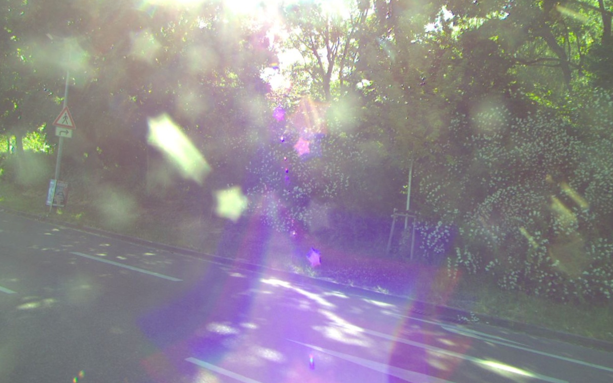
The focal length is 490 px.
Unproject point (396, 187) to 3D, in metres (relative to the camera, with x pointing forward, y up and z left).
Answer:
(16.90, 0.12, -3.05)

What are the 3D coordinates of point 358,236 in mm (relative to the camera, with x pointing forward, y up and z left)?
(14514, -1266, -1506)

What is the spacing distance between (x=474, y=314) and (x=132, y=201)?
13449 millimetres

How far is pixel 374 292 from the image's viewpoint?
1005 cm

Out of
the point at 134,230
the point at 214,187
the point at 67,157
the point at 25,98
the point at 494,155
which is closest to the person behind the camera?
the point at 494,155

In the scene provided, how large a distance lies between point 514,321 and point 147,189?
1393 centimetres

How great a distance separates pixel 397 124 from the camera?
13366 millimetres

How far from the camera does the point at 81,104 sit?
63.1ft

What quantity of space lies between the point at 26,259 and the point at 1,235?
352cm

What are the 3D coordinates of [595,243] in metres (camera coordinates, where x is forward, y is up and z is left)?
(12.08, -1.20, -6.91)

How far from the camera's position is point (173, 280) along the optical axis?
859 centimetres

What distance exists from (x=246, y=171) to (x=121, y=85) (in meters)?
4.95

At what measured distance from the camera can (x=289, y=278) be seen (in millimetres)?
10935

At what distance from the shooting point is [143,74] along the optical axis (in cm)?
1505

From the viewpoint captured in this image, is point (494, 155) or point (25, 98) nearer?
point (494, 155)

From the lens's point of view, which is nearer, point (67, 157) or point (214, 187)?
point (214, 187)

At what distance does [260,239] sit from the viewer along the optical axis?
50.9ft

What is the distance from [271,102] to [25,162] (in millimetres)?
14318

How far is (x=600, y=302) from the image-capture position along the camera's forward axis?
11.0 m

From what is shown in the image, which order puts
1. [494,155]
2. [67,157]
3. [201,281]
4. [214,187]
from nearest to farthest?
[201,281] → [494,155] → [214,187] → [67,157]

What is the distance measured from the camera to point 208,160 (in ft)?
63.9

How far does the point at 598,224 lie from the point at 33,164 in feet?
87.4

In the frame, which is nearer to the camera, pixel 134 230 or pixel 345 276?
pixel 345 276
